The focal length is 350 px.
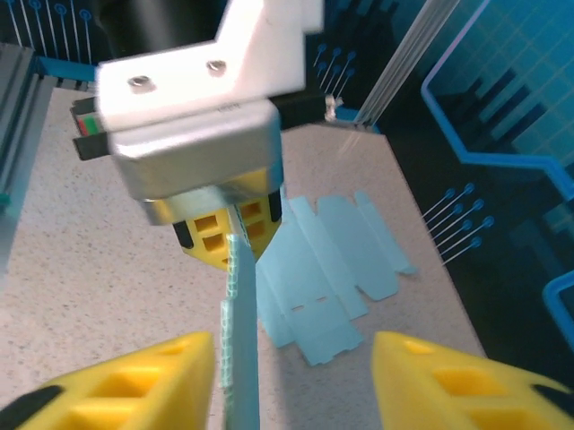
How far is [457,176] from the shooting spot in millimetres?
667

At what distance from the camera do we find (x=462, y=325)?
24.27 inches

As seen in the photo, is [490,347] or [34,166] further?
[490,347]

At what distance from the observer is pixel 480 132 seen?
0.625 m

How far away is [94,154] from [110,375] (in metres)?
0.090

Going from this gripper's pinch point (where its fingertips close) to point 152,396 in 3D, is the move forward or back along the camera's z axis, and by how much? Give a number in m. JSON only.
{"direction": "back", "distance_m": 0.033}

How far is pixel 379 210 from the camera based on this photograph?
0.710m

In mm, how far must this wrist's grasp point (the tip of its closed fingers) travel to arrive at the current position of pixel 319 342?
442

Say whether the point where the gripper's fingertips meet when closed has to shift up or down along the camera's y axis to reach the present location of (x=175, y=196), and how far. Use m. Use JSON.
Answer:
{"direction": "up", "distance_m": 0.040}

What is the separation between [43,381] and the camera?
0.374 meters

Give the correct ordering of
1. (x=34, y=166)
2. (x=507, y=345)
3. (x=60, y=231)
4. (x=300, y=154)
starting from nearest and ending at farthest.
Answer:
(x=60, y=231) → (x=34, y=166) → (x=507, y=345) → (x=300, y=154)

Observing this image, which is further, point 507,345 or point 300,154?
point 300,154

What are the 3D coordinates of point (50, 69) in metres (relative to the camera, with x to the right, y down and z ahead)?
(-0.440, -0.276, 0.642)

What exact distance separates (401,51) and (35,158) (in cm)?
73.2

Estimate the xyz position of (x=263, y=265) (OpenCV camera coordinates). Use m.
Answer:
(-0.039, 0.073, 0.547)

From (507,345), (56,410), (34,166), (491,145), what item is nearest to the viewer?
(56,410)

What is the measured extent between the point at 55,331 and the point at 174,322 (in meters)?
0.133

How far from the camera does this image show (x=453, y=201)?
67.3 centimetres

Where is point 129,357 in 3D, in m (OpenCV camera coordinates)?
(-0.034, 0.030, 0.074)

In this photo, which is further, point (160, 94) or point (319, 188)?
point (319, 188)

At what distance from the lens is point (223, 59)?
3.70 inches

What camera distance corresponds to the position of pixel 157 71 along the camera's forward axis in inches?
3.66

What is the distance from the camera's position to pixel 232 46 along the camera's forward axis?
92 millimetres

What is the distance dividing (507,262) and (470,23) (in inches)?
17.62

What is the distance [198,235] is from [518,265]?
0.566 m

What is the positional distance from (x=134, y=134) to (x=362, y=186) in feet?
2.233

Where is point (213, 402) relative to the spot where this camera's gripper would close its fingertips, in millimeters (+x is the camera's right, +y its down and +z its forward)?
(-92, 187, 326)
